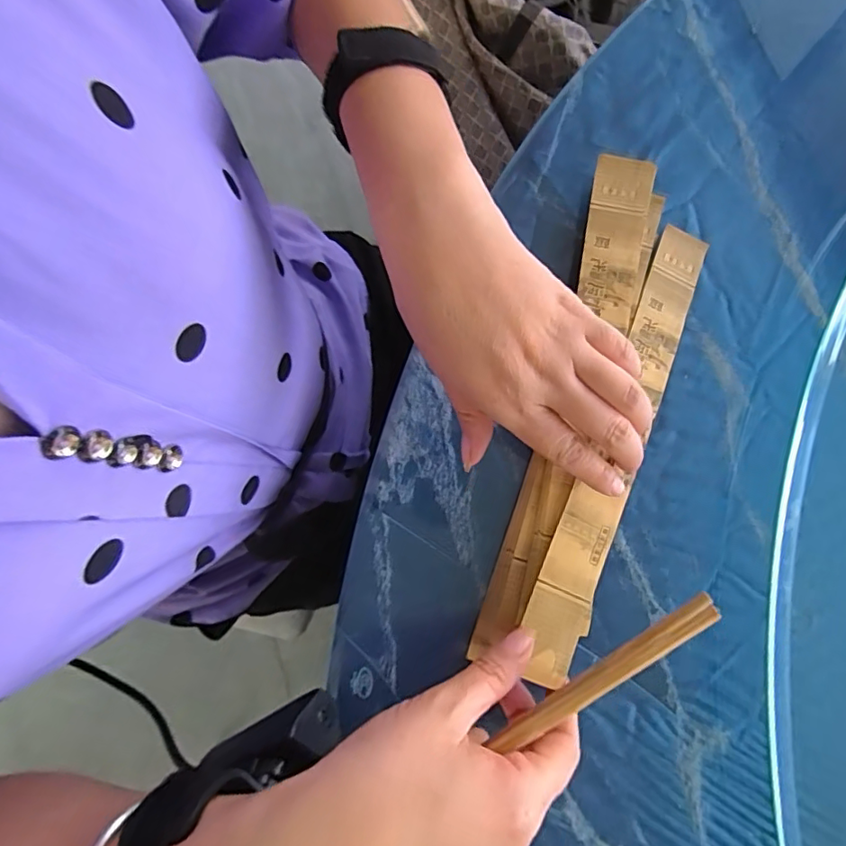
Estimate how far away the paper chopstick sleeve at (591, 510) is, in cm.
30.2
